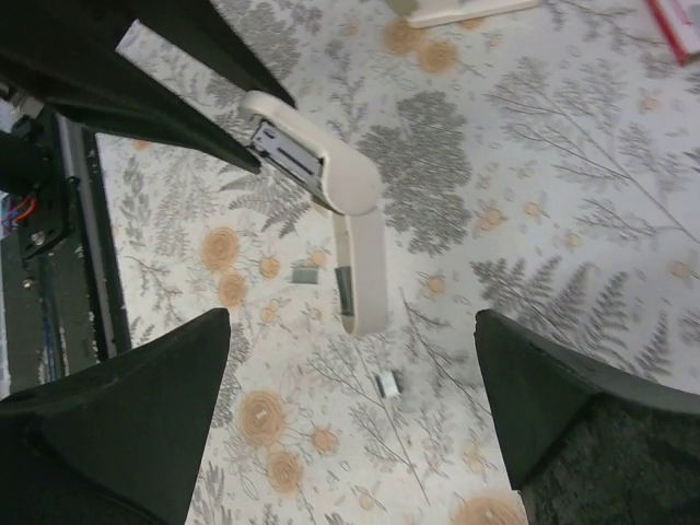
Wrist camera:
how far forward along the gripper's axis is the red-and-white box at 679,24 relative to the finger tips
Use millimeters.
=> 200
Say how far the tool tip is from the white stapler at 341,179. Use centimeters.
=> 5.9
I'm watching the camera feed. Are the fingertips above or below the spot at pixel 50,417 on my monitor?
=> Above
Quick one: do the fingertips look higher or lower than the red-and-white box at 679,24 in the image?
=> Lower
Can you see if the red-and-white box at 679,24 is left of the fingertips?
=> No
